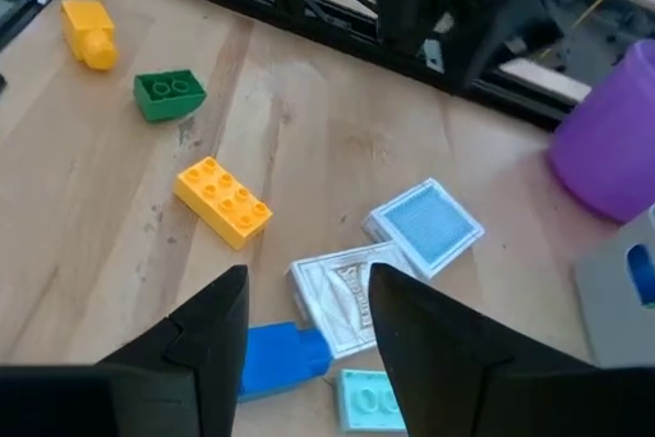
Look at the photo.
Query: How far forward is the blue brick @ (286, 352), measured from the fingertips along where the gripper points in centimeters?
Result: Around 8.3cm to go.
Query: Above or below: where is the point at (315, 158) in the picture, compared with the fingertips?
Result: In the picture, the point at (315, 158) is above the fingertips.
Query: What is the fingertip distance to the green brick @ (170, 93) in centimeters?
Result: Something like 25.9cm.
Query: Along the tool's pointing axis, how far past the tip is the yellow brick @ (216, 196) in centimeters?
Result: Something like 16.8cm.
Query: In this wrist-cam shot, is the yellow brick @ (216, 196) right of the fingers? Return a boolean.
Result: False
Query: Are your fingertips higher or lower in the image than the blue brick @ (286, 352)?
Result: In the image, the fingertips appear higher than the blue brick @ (286, 352).
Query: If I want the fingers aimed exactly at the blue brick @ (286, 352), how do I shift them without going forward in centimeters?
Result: 0.1cm to the left and 9.3cm down, roughly.
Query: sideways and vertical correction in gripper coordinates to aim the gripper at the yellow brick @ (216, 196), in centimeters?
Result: It's 4.6cm to the left and 3.5cm down in the gripper's frame.
